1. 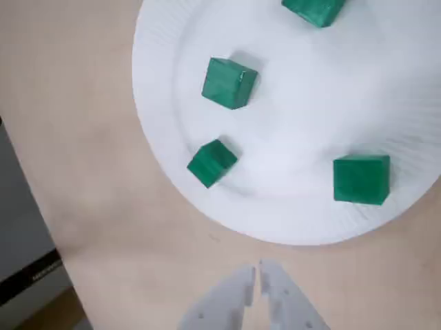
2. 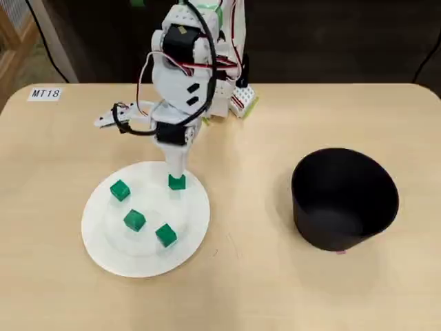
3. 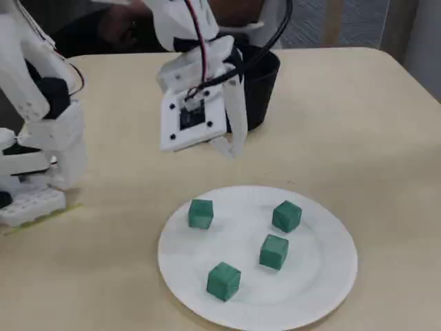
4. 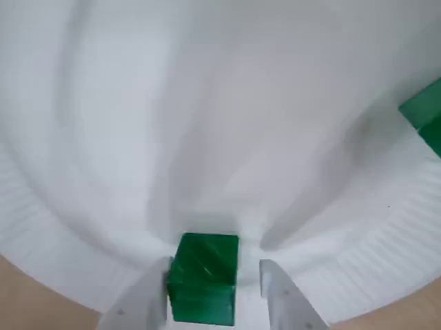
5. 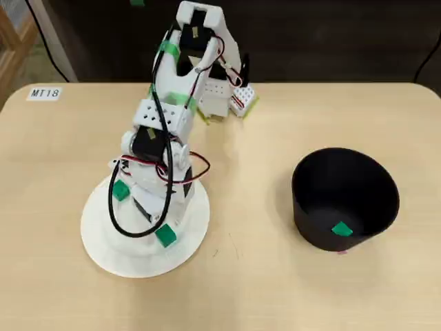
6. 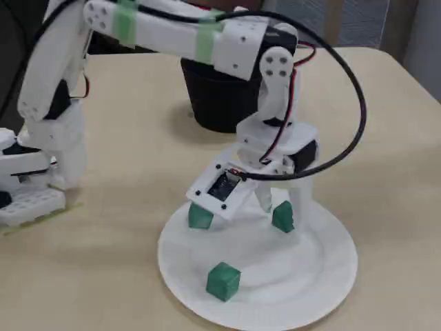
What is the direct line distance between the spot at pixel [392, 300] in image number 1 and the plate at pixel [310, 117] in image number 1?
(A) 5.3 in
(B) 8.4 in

A

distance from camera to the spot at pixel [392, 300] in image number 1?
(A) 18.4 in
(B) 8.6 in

B

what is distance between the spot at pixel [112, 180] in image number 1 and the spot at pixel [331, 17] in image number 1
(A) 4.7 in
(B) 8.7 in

B

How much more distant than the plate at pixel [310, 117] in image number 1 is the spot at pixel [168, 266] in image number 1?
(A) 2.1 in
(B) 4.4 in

B

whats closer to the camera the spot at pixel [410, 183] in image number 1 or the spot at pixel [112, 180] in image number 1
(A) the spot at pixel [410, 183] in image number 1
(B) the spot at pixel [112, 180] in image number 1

A

